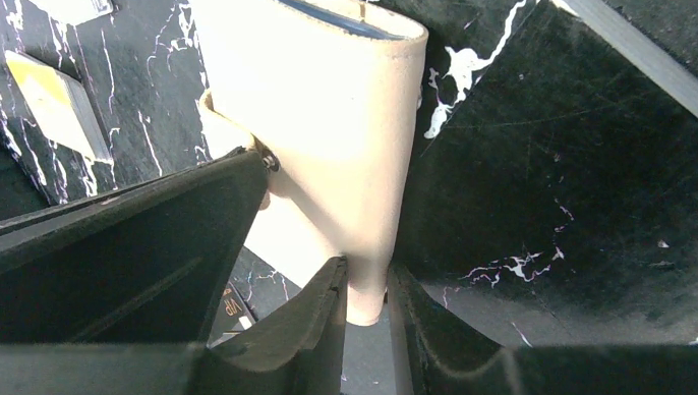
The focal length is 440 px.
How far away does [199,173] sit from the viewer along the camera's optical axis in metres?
0.123

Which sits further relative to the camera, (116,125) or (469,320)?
(116,125)

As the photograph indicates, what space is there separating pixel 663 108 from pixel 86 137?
0.955 feet

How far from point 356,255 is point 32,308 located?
0.083m

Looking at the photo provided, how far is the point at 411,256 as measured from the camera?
0.141 meters

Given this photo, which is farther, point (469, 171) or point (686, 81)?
point (469, 171)

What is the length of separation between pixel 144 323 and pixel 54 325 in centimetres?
2.1

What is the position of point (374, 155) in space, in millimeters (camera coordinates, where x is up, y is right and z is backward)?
(11, 7, -112)

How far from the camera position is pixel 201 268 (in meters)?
0.125

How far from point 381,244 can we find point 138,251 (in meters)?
0.066

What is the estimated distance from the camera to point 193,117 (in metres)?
0.195

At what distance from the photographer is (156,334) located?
0.114 meters

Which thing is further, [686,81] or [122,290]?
[122,290]

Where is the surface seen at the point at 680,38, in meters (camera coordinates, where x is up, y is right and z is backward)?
(0.031, 0.065, -0.083)

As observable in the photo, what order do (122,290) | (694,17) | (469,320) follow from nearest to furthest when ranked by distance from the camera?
(694,17) < (122,290) < (469,320)

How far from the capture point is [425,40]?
98mm

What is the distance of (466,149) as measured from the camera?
0.110 metres

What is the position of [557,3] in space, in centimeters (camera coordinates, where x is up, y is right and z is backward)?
(3.7, 3.9, -8.2)

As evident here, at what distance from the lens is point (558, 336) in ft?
0.380

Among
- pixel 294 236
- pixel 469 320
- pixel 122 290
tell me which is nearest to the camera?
pixel 122 290

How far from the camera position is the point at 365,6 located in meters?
0.105
